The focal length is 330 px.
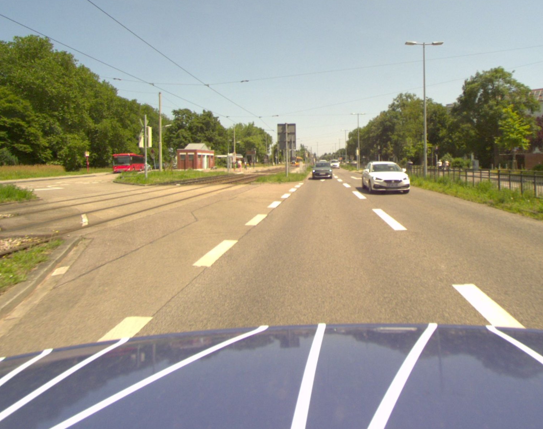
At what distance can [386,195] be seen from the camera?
46.2ft

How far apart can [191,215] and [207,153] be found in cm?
4703

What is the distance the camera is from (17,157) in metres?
53.1

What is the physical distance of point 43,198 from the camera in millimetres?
16034

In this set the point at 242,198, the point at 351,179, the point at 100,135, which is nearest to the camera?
the point at 242,198

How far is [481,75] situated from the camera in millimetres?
37281

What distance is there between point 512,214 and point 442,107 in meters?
63.8

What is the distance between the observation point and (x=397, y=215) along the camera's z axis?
365 inches

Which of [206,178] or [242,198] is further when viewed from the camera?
[206,178]

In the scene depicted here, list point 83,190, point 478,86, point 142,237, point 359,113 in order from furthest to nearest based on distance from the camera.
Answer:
point 359,113
point 478,86
point 83,190
point 142,237

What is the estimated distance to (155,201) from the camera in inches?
546

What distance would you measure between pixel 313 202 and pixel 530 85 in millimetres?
41999

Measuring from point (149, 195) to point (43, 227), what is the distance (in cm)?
678

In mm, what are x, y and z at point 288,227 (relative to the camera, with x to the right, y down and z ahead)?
(483, 297, 8256)

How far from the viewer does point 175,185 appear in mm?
23212

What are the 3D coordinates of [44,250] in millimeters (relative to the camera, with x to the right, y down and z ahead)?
(-4072, 588, 7013)

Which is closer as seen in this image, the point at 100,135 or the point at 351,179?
the point at 351,179

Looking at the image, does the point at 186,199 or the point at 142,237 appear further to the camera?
the point at 186,199

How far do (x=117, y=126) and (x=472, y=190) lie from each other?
80.1m

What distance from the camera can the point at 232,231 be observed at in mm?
7946

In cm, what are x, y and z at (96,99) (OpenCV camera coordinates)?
(-3609, -2474, 7304)

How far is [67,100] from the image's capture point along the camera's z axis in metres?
56.8

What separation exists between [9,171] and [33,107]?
2657cm
